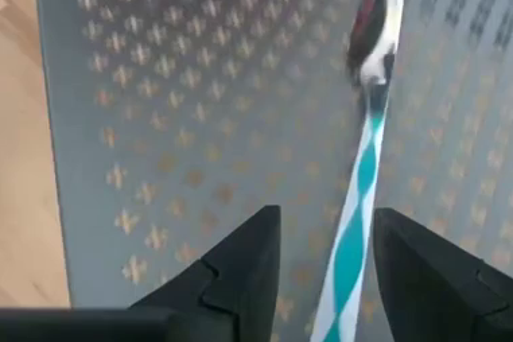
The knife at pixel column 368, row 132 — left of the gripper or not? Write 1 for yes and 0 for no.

0

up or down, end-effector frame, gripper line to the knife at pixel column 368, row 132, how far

It's 0.2 inches up.

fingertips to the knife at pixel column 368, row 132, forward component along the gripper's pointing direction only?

About 2.1 inches, forward only.

